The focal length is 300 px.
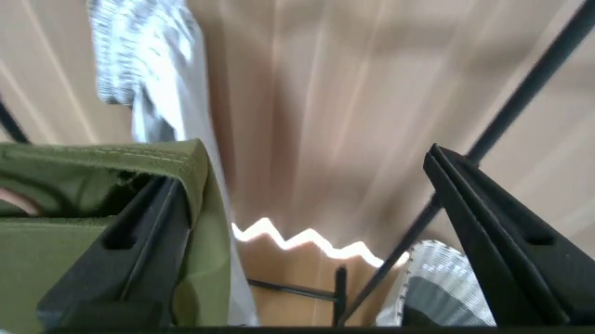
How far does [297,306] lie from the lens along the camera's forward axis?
3.335ft

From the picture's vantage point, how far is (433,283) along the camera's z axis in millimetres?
814

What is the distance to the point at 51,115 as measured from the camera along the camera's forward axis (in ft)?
2.708

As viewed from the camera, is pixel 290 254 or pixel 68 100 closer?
pixel 68 100

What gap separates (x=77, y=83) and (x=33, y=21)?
16.6 cm

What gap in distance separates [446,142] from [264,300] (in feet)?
2.443

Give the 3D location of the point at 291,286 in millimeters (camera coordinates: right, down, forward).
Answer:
(-18, 404, 1046)

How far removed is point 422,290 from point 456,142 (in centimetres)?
41.7

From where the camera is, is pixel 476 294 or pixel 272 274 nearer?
pixel 476 294

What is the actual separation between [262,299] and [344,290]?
280 mm

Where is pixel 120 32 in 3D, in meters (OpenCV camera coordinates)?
(-0.127, -0.098, 0.216)

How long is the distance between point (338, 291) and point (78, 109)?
975mm

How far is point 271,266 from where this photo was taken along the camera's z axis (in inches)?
42.72

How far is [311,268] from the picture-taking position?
109.8cm

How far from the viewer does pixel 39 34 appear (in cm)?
65.6

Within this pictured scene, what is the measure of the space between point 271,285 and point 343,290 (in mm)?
250

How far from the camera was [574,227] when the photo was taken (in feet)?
2.710

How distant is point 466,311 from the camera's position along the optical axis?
30.20 inches

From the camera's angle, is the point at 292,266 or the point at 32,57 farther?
the point at 292,266

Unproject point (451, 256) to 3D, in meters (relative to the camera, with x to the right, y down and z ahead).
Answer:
(0.382, 0.217, 0.749)

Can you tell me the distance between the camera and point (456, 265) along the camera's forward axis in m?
0.748
